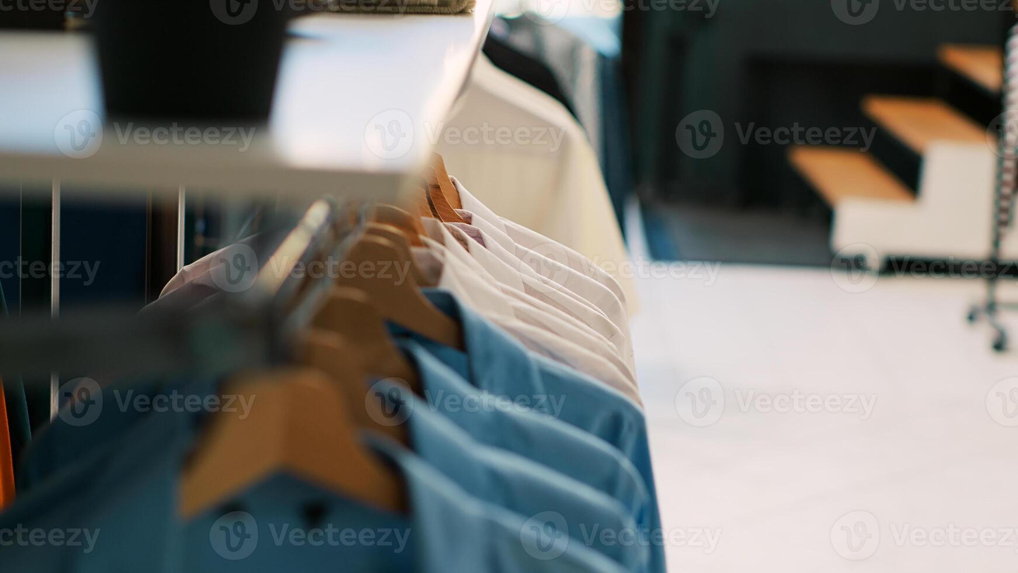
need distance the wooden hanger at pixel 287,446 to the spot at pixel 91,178 0.28 m
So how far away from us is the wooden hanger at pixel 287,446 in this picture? 1.31 m
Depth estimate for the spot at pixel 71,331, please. 1.24 m
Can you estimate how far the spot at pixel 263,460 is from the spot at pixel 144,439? 0.13 m
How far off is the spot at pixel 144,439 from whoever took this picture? 1.37 m
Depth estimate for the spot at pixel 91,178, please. 1.25 m
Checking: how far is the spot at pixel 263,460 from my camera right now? 1.31 m
